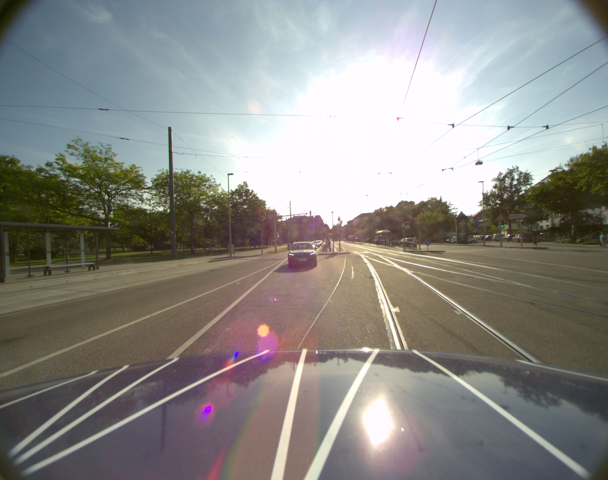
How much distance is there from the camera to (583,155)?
65.1ft

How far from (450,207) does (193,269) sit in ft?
247

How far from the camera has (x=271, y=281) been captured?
909 cm

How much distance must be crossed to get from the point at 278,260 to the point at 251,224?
17.7 m

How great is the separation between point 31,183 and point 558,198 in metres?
58.7

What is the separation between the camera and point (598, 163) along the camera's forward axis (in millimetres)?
19281

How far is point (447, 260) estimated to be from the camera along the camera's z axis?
13.7 m

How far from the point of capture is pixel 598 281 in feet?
22.0

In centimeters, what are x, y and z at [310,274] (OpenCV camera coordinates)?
(27, 154, 1026)

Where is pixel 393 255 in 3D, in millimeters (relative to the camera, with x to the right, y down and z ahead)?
(7419, 1121, 17872)

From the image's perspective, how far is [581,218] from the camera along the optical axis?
112 feet

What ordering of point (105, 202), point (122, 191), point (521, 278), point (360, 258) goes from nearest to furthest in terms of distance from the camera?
point (521, 278), point (360, 258), point (105, 202), point (122, 191)

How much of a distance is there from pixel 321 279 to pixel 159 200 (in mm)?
31279

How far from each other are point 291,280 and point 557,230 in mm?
53966

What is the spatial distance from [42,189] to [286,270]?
74.3 feet

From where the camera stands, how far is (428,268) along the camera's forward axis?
34.2 ft

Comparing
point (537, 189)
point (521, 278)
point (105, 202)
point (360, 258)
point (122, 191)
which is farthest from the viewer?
point (537, 189)

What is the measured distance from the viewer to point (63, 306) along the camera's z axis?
637cm

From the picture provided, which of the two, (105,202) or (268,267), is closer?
(268,267)

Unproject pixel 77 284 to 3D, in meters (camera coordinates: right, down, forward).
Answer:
(-9.87, 1.84, 9.27)

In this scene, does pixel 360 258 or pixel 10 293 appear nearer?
pixel 10 293

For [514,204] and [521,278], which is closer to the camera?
[521,278]

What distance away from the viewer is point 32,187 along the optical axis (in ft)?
57.8
